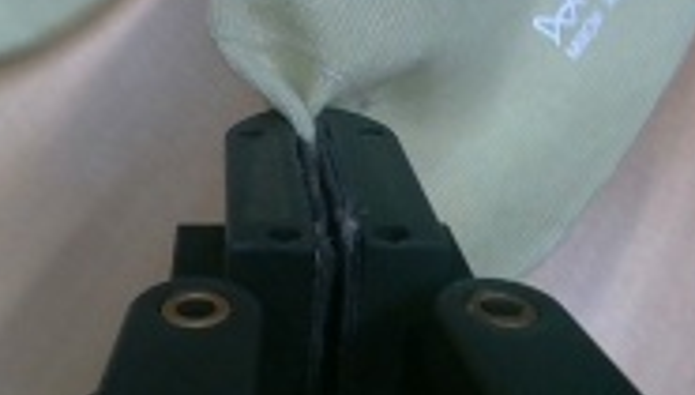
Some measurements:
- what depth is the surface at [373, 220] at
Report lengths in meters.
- About 0.082 m.
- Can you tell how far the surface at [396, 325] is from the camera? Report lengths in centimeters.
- About 8.0 cm.
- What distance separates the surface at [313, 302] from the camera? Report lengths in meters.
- About 0.080 m.
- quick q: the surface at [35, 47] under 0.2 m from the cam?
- Yep.
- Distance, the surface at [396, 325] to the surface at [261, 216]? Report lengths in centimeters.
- About 1.7 cm.
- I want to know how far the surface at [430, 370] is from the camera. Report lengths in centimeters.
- About 7.5 cm.
